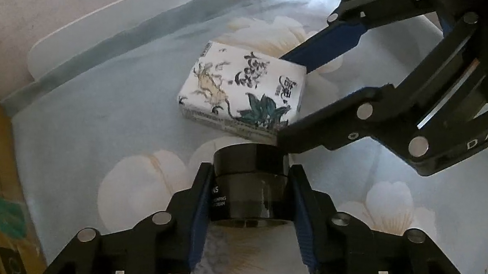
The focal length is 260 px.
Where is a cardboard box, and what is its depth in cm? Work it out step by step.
Location: (246, 93)
Opposite edges: (188, 75), (298, 109)
Size in pixels = √((298 - 188)² + (109 - 75)²) = 115 px
Real size ≈ 7.0 cm
Distance = focal length × real size / size in pixels = 260 × 7.0 / 115 = 15.8 cm
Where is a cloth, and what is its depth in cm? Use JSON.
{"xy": [105, 142], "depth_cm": 14.7}
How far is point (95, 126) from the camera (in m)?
0.150
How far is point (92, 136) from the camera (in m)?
0.146
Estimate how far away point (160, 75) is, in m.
0.173
